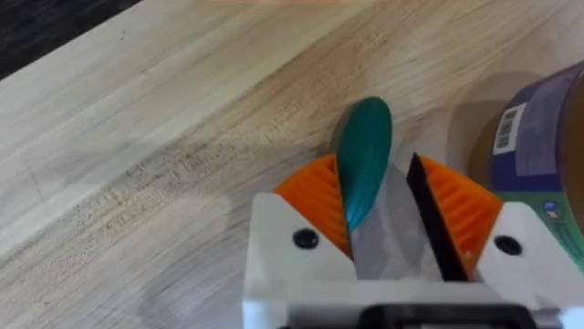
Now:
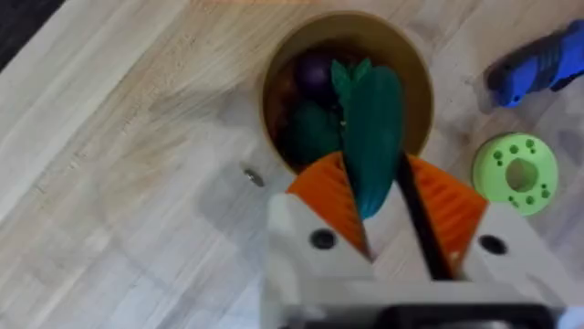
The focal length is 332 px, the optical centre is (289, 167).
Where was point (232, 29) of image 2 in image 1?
[431, 40]
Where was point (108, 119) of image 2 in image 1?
[249, 114]
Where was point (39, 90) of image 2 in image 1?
[162, 51]
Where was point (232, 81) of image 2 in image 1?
[423, 104]
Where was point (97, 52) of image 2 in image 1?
[255, 22]
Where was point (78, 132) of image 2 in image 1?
[202, 124]
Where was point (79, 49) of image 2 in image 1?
[233, 13]
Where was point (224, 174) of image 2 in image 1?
[395, 230]
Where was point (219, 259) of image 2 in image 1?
out of view
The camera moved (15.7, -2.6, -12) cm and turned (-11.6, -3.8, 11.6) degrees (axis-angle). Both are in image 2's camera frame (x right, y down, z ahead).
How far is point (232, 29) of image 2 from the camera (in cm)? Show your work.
Match in image 1: (431, 40)
Lens distortion: small
With the camera's turn undone = (431, 40) rotated by (11.6, 3.8, -11.6) degrees = (436, -84)
Disparity in x = 436 - 232 = 204 px
Pixels from centre = 436 - 289 = 147 px
Depth = (focal length · move right - pixels from centre · move ahead) / disparity = (332 · 15.7 - 147 · (-12)) / 204 = (5212.4 - (-1764)) / 204 = 6976.4 / 204 = 34.2 cm
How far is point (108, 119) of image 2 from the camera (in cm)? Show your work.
Match in image 1: (249, 114)
Lens distortion: small
With the camera's turn undone = (249, 114) rotated by (11.6, 3.8, -11.6) degrees = (252, 50)
Disparity in x = 252 - 108 = 144 px
Pixels from centre = 252 - 289 = -37 px
Depth = (focal length · move right - pixels from centre · move ahead) / disparity = (332 · 15.7 - (-37) · (-12)) / 144 = (5212.4 - 444) / 144 = 4768.4 / 144 = 33.1 cm
